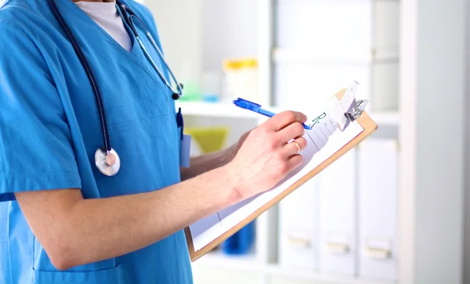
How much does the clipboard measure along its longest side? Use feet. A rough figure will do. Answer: 1
